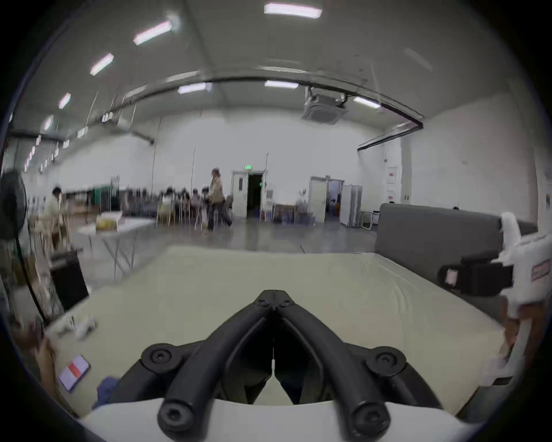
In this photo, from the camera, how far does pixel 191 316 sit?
17.49 inches

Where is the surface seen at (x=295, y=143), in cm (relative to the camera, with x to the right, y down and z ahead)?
(80.0, -323.8, 623.0)

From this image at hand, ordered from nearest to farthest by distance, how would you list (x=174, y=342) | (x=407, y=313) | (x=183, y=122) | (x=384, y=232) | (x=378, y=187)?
(x=174, y=342) < (x=407, y=313) < (x=384, y=232) < (x=183, y=122) < (x=378, y=187)

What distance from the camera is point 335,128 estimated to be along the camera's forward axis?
6350 millimetres

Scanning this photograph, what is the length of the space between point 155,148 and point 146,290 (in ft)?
25.444

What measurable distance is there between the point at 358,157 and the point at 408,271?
7.209m

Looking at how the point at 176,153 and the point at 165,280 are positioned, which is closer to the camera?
the point at 165,280

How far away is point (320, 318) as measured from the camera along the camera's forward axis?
21.38 inches

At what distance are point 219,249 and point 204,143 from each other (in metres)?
6.383

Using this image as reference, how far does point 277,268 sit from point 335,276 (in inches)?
13.85

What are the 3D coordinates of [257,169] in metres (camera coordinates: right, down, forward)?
(-0.725, -2.063, 6.146)

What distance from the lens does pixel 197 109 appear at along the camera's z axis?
5551 millimetres

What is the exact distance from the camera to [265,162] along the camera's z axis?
6.169 m

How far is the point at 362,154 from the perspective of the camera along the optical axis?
6.670m

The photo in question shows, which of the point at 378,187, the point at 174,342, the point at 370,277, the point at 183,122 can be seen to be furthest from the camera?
the point at 378,187

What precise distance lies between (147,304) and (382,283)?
1222 millimetres

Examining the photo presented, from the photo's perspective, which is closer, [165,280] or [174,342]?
[174,342]

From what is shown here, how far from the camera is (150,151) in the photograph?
5.408m

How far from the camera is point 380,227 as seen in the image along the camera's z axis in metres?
1.393

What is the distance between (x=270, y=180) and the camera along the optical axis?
20.402 feet

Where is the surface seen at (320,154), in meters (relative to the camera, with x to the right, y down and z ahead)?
(1.868, -2.848, 6.398)

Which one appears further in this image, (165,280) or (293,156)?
(293,156)

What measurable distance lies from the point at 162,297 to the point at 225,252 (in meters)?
0.538
